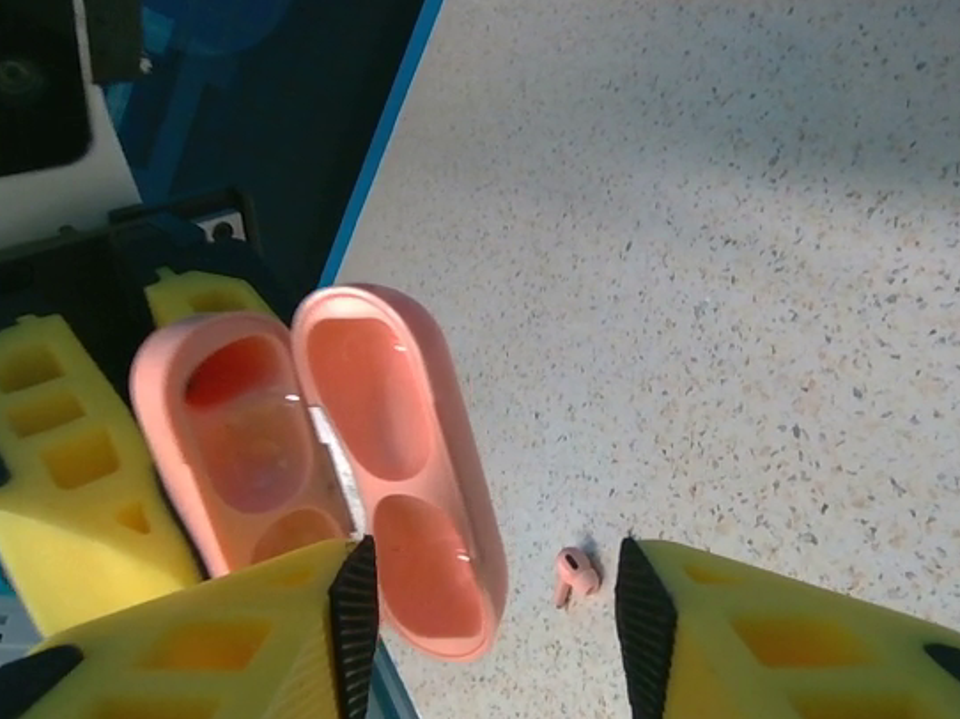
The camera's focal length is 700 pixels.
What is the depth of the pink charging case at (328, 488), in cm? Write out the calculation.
Real span ≈ 4.6 cm
Opposite edges: (187, 527), (474, 449)
Span in the image = sqrt((474 - 187)^2 + (527 - 449)^2) = 297 px
Distance = focal length * real span / span in the image = 700 * 4.6 / 297 = 10.8 cm
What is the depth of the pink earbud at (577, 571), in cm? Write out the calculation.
Real span ≈ 2.1 cm
Opposite edges: (577, 548), (577, 595)
Span in the image = 595 - 548 = 47 px
Distance = focal length * real span / span in the image = 700 * 2.1 / 47 = 31.3 cm
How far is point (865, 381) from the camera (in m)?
0.242
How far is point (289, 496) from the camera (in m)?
0.113
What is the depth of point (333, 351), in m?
0.111
